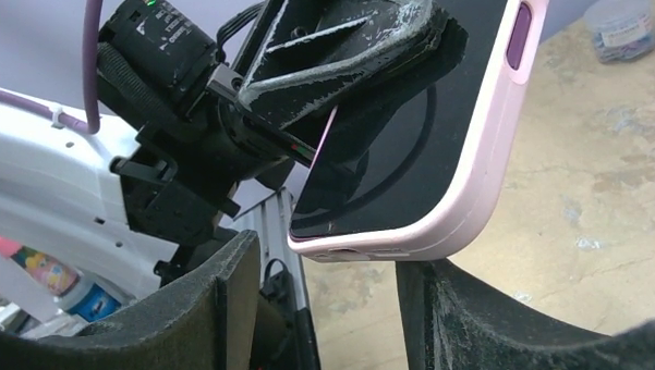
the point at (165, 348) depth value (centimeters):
6.4
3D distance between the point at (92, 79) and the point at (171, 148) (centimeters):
5.6
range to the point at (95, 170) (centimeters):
30.5
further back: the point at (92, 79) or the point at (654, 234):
point at (654, 234)
